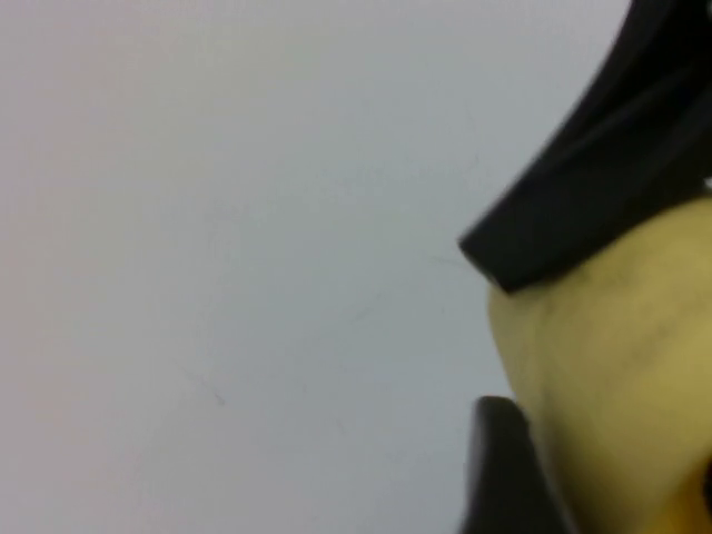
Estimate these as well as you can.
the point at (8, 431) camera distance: 23.8 centimetres
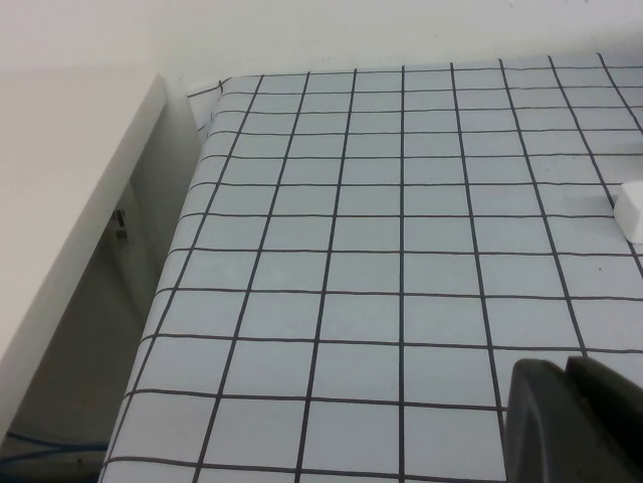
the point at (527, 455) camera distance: 10.1 centimetres
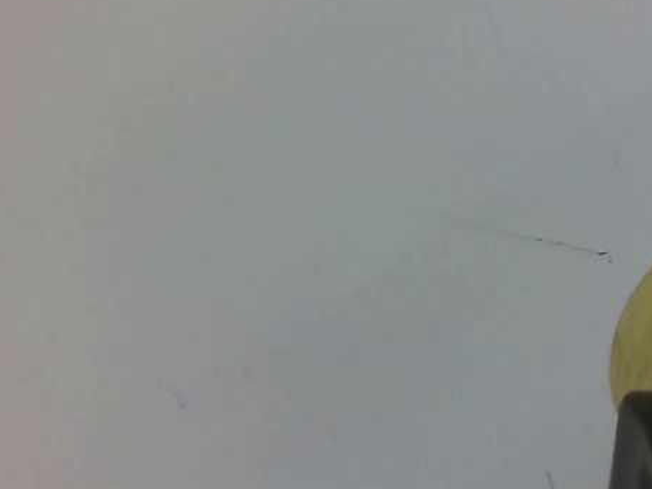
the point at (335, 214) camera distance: 27.7 centimetres
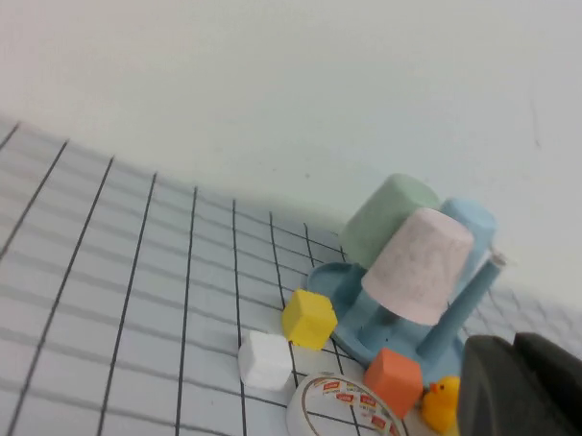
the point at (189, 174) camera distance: 64.4 centimetres
